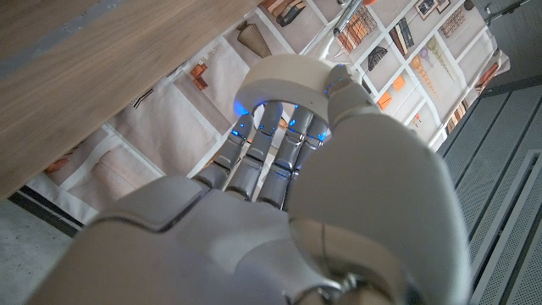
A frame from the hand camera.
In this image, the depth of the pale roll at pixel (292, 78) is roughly 4.8 inches.
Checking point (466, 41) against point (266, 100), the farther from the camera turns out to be point (466, 41).
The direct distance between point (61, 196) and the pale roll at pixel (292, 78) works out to 25.1 inches.
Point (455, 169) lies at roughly 58.4 inches from the camera.
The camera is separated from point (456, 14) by 32.3 inches.
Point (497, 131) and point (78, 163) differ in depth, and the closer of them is point (78, 163).
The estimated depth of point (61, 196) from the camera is 17.9 inches.
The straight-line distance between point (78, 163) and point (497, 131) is 96.4 inches.
